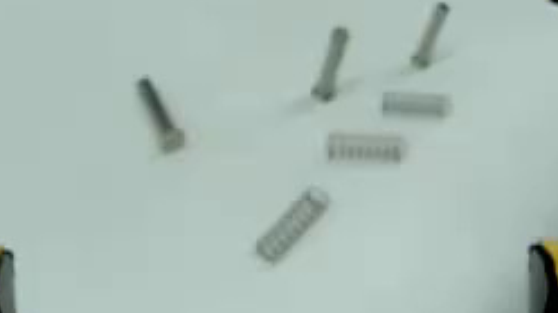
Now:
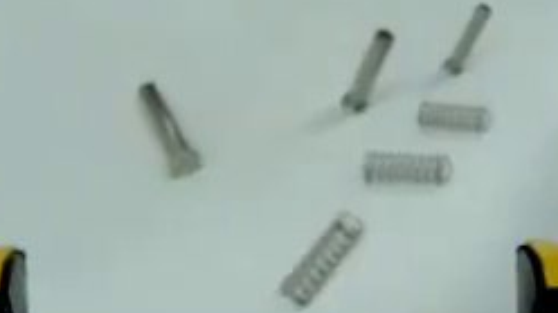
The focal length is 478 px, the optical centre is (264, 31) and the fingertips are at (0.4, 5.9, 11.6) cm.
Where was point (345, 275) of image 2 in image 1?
[312, 239]
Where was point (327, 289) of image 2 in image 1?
[295, 250]
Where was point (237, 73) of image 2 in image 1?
[221, 69]
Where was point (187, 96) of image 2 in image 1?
[176, 87]
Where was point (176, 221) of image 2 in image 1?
[163, 193]
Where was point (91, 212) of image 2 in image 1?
[92, 185]
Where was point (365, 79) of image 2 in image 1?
[329, 72]
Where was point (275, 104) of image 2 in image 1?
[253, 95]
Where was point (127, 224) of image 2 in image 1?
[122, 193]
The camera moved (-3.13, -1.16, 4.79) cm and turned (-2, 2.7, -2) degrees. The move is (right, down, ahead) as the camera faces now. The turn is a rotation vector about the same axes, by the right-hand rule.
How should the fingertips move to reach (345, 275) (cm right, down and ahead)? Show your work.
Same point in image 1: (312, 239)
Lens distortion: too large to triangulate
Depth ~ 20.8 cm
Right of the camera ~ 3.9 cm
Down from the camera ~ 11.8 cm
From the fingertips = (right, down, depth) - fingertips = (3.9, 11.8, 20.8) - (0.4, 5.9, 11.6) = (3.5, 5.9, 9.2) cm
Between the fingers? no
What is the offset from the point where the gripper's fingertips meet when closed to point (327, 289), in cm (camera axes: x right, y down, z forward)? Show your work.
Same point in image 1: (295, 250)
Lens distortion: too large to triangulate
Depth ~ 20.1 cm
Right of the camera ~ 3.0 cm
Down from the camera ~ 12.1 cm
From the fingertips = (right, down, depth) - fingertips = (3.0, 12.1, 20.1) - (0.4, 5.9, 11.6) = (2.6, 6.2, 8.5) cm
Between the fingers? no
